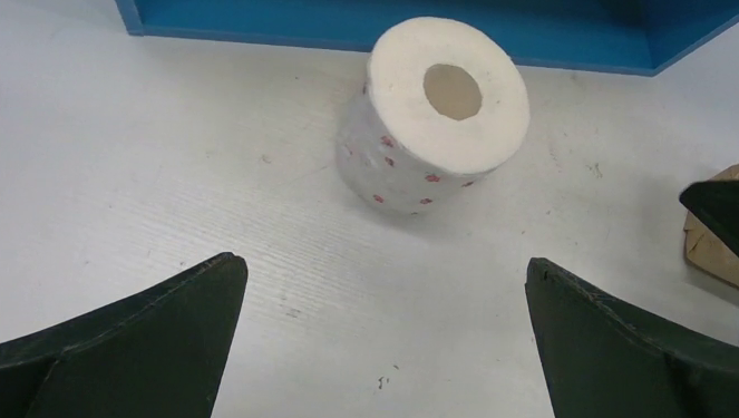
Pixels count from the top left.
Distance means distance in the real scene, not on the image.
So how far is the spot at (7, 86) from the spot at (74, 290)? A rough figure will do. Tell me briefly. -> Roughly 155 mm.
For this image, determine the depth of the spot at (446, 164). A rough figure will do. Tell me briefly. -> 290 mm.
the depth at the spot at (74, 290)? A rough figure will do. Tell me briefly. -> Somewhere near 332 mm.
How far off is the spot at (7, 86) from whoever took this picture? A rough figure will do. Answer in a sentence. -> I'd estimate 355 mm.
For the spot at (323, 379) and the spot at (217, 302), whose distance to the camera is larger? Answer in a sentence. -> That's the spot at (323, 379).
